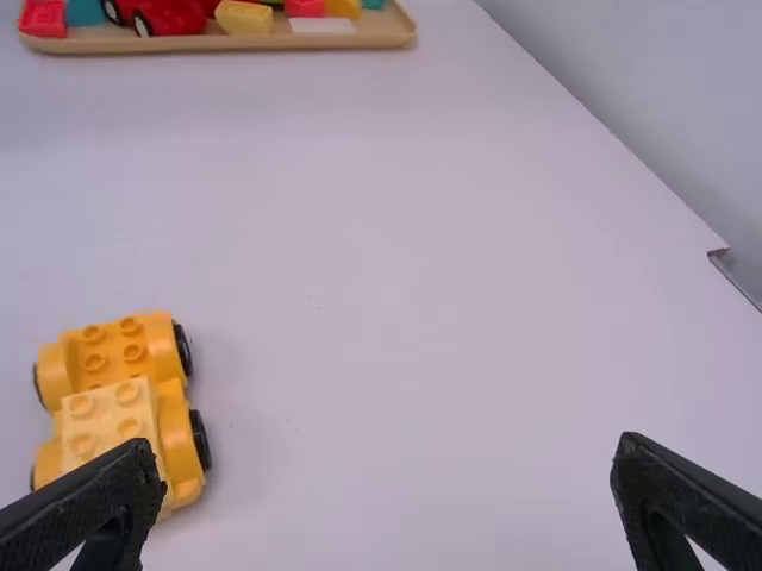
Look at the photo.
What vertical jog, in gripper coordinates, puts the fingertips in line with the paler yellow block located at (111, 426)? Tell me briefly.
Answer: Shift 0.050 metres down.
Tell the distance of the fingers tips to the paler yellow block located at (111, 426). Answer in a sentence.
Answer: The paler yellow block located at (111, 426) lies roughly 0.132 metres from the fingertips.
